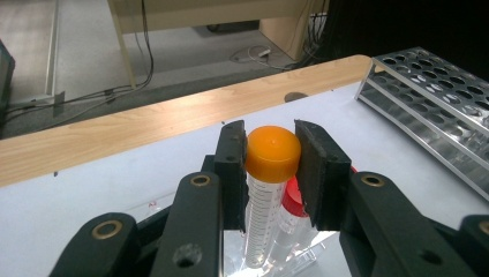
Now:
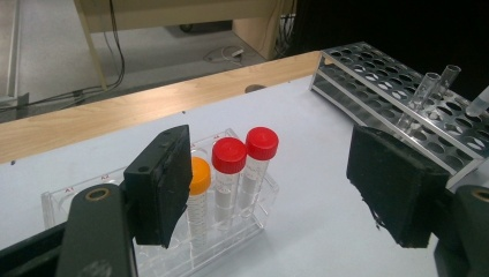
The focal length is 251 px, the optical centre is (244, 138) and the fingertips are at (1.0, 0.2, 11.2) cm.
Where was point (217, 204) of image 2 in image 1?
[277, 242]
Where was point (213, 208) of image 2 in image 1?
[272, 244]
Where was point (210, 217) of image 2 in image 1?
[267, 252]
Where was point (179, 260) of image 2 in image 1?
out of view
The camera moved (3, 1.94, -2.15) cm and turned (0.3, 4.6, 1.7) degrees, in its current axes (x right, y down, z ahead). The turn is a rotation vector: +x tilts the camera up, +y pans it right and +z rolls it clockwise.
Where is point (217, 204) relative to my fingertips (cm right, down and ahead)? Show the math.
Match in image 1: (277, 242)
Lens distortion: small
Without the rotation = (277, 242) rotated by (-0.3, -4.6, -1.7) degrees = (260, 242)
Parallax in x = 260 − 217 = 43 px
Pixels from centre = 260 − 244 = 16 px
Depth = (focal length × move right − pixels from centre × move ahead) / parallax = (251 × 3 − 16 × (-2.15)) / 43 = (753 − (-34.4)) / 43 = 787.4 / 43 = 18.3 cm
Right of the camera = (x − centre x) × depth / focal length = (217 − 244) × 18.3 / 251 = -2.0 cm
Down from the camera = (y − centre y) × depth / focal length = (204 − 138) × 18.3 / 251 = 4.8 cm
Offset = (right, down, depth) − fingertips = (-2.0, 4.8, 18.3) − (1.0, 0.2, 11.2) = (-3.0, 4.6, 7.1) cm
Would the fingertips close on that exact spot? no
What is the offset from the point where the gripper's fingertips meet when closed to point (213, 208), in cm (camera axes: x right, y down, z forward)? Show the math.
Match in image 1: (272, 244)
Lens distortion: small
Without the rotation = (272, 244) rotated by (-0.3, -4.6, -1.7) degrees = (255, 244)
Parallax in x = 255 − 213 = 42 px
Pixels from centre = 255 − 244 = 11 px
Depth = (focal length × move right − pixels from centre × move ahead) / parallax = (251 × 3 − 11 × (-2.15)) / 42 = (753 − (-23.65)) / 42 = 776.65 / 42 = 18.5 cm
Right of the camera = (x − centre x) × depth / focal length = (213 − 244) × 18.5 / 251 = -2.3 cm
Down from the camera = (y − centre y) × depth / focal length = (208 − 138) × 18.5 / 251 = 5.2 cm
Offset = (right, down, depth) − fingertips = (-2.3, 5.2, 18.5) − (1.0, 0.2, 11.2) = (-3.3, 5.0, 7.3) cm
Would the fingertips close on that exact spot? no
